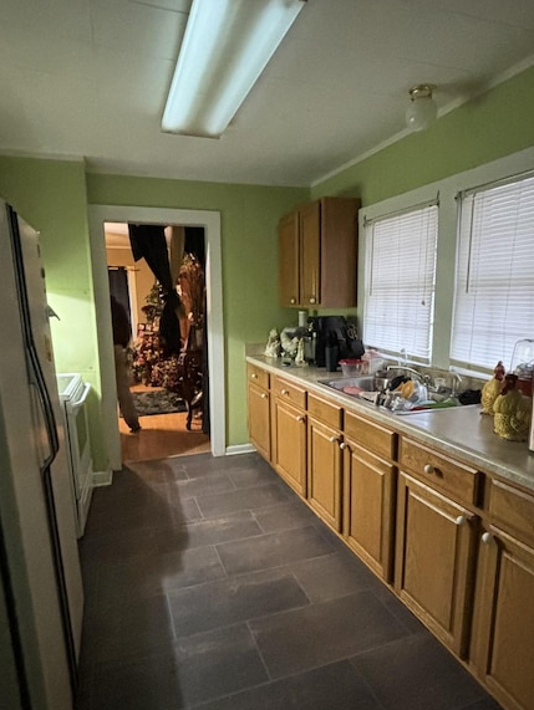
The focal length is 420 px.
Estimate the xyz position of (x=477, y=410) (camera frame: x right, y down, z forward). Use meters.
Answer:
(0.95, 0.26, 1.90)

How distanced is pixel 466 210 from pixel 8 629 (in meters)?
2.54

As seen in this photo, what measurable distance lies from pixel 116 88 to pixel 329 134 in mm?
1285

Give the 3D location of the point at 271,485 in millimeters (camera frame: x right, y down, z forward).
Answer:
(44, 1048, 3291)

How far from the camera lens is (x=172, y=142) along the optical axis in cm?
285

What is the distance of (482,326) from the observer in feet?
7.26

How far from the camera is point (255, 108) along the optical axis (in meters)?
2.37

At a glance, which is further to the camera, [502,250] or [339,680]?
[502,250]

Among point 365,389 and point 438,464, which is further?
point 365,389

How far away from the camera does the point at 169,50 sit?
5.96 ft

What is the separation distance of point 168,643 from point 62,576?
0.63 metres

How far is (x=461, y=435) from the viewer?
5.13 ft

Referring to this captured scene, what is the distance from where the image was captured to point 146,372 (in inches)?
258

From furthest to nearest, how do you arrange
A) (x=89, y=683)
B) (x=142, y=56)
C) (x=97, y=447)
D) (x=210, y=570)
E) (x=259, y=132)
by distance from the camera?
(x=97, y=447) > (x=259, y=132) > (x=210, y=570) > (x=142, y=56) > (x=89, y=683)

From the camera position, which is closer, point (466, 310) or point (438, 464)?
point (438, 464)

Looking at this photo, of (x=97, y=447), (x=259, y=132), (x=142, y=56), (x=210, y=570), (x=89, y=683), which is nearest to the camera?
(x=89, y=683)

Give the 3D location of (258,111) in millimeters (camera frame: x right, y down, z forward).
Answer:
(-44, -1316, 2401)

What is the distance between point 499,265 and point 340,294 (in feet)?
4.29

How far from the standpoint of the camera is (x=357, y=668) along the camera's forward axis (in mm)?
1595

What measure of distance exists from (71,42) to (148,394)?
4.93m

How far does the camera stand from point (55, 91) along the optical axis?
2.18 metres

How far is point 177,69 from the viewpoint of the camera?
1.89 meters

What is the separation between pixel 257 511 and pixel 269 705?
4.68ft
